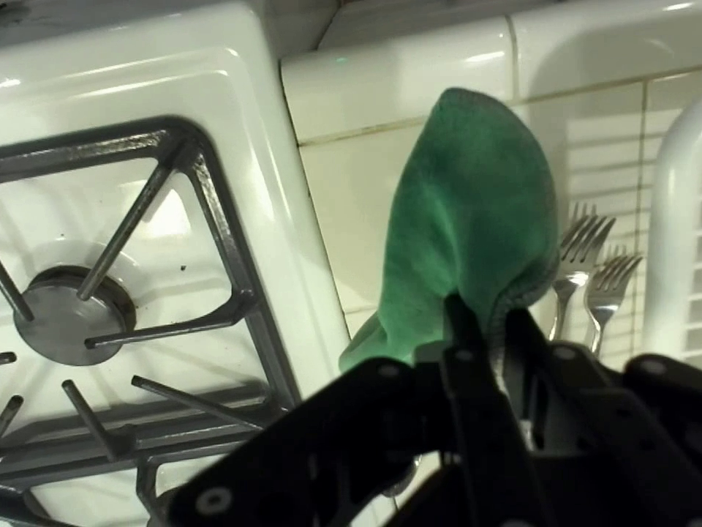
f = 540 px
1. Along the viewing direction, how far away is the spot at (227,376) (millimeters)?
Roughly 409 millimeters.
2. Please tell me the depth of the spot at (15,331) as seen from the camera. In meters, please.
Roughly 0.385 meters.
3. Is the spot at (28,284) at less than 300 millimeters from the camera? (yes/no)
No.
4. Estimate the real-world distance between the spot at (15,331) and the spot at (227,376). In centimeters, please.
Roughly 14.3 centimeters.
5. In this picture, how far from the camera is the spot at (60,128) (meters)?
Roughly 0.302 meters.
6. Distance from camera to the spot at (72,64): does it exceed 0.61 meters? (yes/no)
No.
